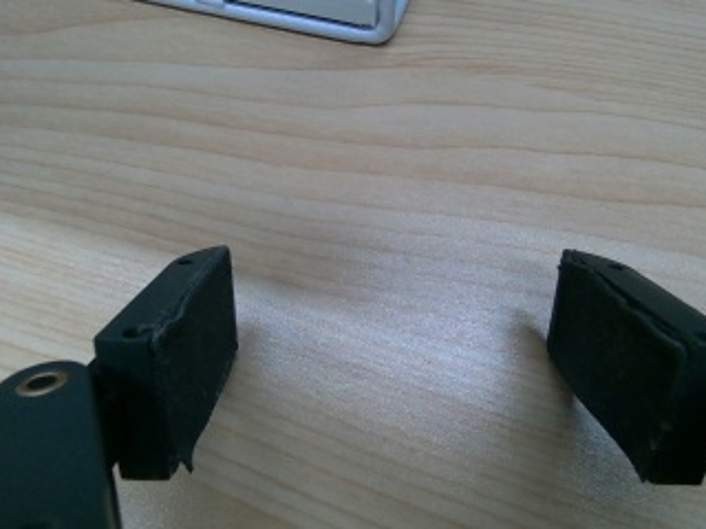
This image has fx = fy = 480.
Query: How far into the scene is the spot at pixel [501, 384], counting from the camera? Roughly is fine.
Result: Approximately 10 centimetres.
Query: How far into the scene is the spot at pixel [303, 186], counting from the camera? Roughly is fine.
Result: Approximately 13 centimetres.
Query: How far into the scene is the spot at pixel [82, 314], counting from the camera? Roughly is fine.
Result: Approximately 11 centimetres.
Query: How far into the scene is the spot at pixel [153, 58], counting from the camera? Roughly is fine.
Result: Approximately 15 centimetres.
